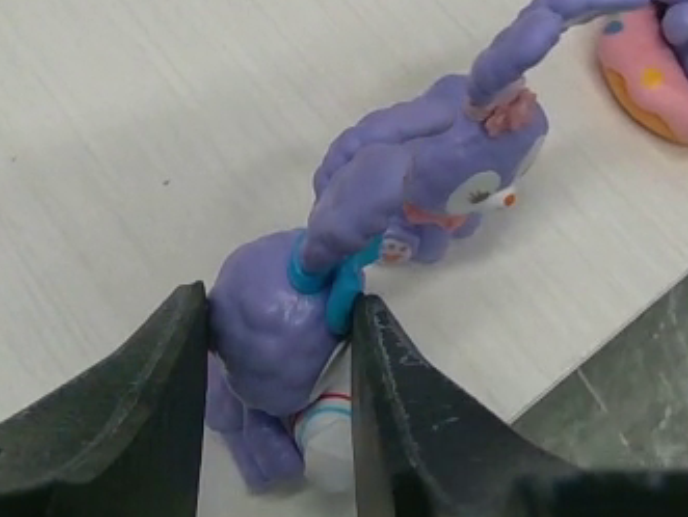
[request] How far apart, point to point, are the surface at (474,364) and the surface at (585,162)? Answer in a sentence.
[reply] The real-world distance between the surface at (474,364) and the surface at (585,162) is approximately 0.071 m.
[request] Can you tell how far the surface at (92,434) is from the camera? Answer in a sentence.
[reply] In camera coordinates, the surface at (92,434) has a depth of 0.083 m.
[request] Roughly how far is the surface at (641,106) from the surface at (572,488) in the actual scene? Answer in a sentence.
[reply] The surface at (641,106) and the surface at (572,488) are 0.218 m apart.
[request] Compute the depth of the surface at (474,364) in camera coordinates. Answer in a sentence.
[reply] The scene depth at the surface at (474,364) is 0.202 m.
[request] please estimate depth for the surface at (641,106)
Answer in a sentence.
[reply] Relative to the camera, the surface at (641,106) sits at a depth of 0.231 m.
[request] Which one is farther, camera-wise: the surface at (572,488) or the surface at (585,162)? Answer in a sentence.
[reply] Comparing how far the surface at (572,488) and the surface at (585,162) are from the camera, the farther is the surface at (585,162).
